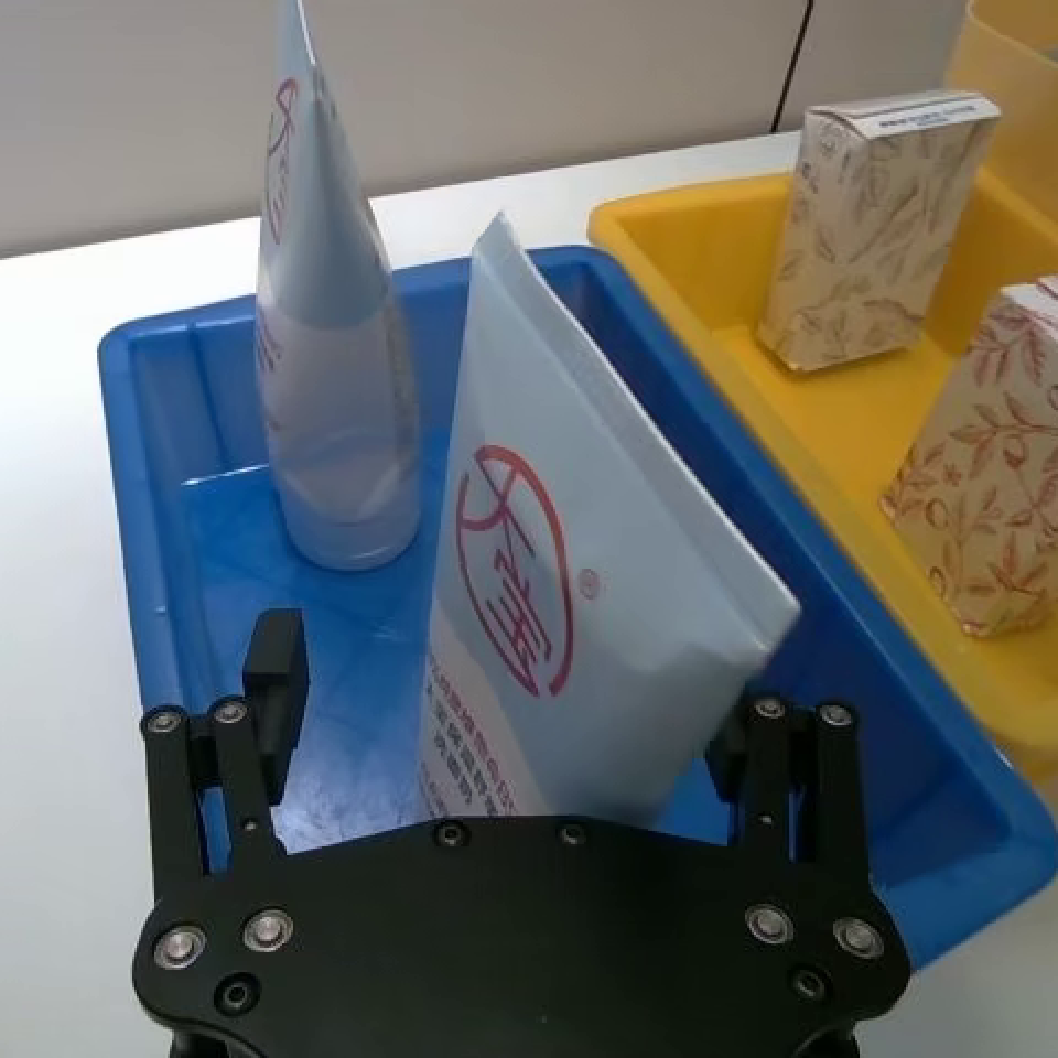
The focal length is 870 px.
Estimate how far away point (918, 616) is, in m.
0.216
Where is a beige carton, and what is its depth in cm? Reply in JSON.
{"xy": [887, 166], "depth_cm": 31.3}
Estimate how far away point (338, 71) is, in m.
0.430
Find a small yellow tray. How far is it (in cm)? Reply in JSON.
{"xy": [706, 241], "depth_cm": 35.6}
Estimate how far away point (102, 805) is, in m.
0.250
